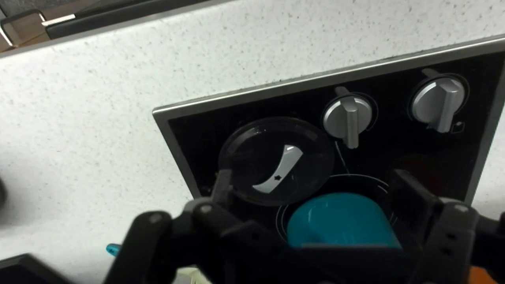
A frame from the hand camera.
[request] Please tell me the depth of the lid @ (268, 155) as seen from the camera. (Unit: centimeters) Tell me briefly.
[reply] Seen from the camera, the lid @ (268, 155) lies at a depth of 27.3 centimeters.
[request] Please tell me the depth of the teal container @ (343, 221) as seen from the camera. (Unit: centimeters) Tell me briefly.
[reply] Seen from the camera, the teal container @ (343, 221) lies at a depth of 27.6 centimeters.
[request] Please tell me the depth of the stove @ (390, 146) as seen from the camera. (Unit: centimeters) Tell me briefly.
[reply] Seen from the camera, the stove @ (390, 146) lies at a depth of 27.5 centimeters.
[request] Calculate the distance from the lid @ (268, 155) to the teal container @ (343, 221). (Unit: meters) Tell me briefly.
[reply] Between the lid @ (268, 155) and the teal container @ (343, 221), the distance is 0.095 meters.
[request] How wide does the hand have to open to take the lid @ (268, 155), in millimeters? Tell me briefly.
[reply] The width of the lid @ (268, 155) is 112 millimeters.
